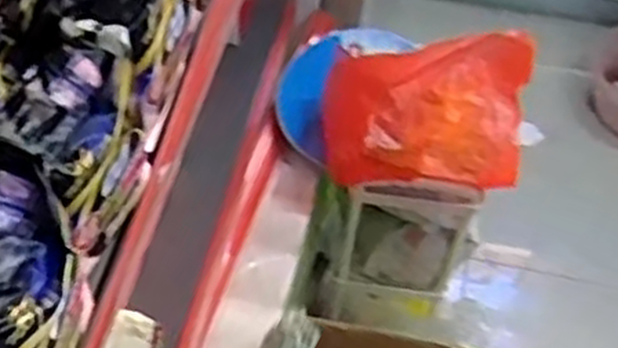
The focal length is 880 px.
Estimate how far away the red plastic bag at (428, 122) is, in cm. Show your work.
Opposite edges: (323, 111), (521, 111)
Actual size ≈ 27.5 cm
Size in the image = 521 − 323 = 198 px
Distance = focal length × actual size / size in the image = 880 × 27.5 / 198 = 122.2 cm
